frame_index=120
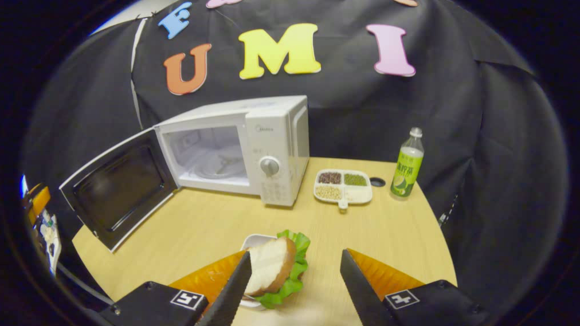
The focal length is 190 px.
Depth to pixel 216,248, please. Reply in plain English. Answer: Somewhere near 31.4 cm.
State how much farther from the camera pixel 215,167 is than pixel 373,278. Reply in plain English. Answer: The gap is 46.2 cm.
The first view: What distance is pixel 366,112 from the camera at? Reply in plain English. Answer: The depth is 67.9 cm.
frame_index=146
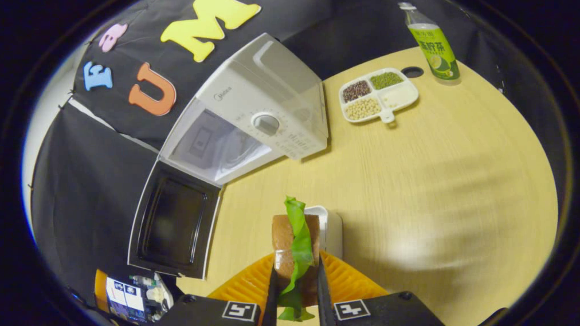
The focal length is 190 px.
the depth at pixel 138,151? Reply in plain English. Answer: Roughly 70.7 cm.
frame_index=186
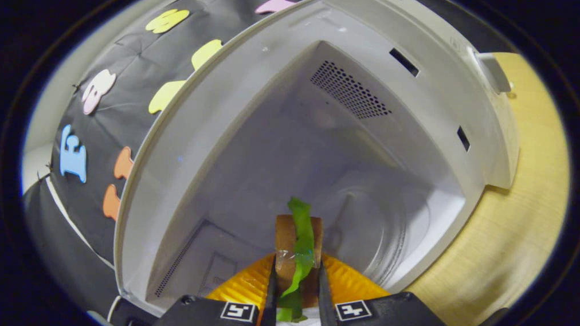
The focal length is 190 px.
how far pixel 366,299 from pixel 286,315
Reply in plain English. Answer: The distance is about 5.8 cm.
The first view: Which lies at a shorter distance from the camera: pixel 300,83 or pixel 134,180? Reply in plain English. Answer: The closer one is pixel 134,180.
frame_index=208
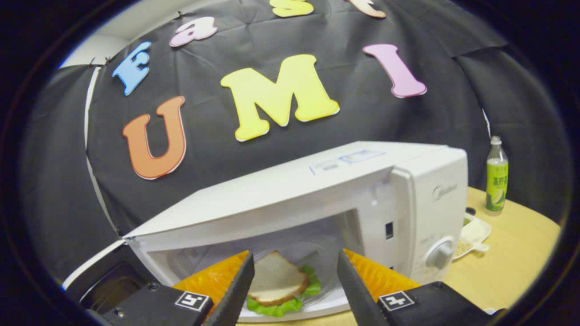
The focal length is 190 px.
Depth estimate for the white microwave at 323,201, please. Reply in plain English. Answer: Estimated at 13.7 cm.
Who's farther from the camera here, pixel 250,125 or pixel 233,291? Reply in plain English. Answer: Pixel 250,125 is farther.
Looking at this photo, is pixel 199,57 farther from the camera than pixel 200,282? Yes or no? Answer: yes
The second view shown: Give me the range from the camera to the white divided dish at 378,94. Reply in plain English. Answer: Close to 30.3 cm.
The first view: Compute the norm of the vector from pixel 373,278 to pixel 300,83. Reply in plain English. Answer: The distance is about 75.9 cm.
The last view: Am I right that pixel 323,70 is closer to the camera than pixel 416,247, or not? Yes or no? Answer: no
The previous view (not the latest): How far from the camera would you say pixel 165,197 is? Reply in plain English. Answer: It's about 6.5 cm away.
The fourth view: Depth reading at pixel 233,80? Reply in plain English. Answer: Pixel 233,80 sits about 56.6 cm away.
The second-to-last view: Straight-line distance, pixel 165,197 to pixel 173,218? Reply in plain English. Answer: I get 1.2 cm.
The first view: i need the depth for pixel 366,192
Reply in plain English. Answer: Close to 45.6 cm.
